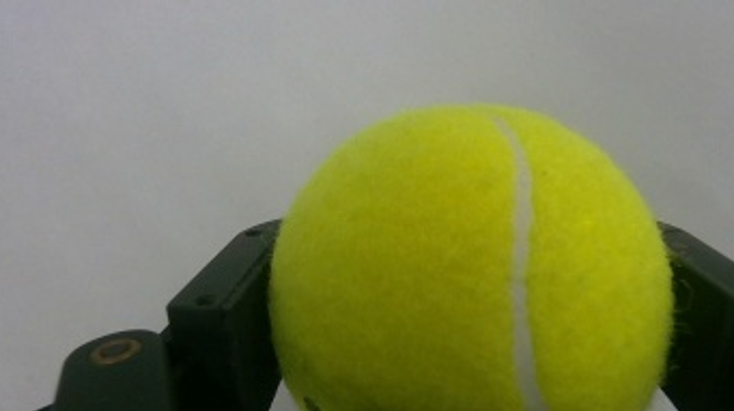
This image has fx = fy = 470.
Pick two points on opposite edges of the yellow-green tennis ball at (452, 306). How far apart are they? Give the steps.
Physical size ~ 6.4 cm
Edge pixels: (272, 306), (670, 306)
Size in the image = 670 - 272 = 398 px
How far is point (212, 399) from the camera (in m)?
0.075
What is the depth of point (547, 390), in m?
0.062
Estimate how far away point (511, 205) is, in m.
0.064
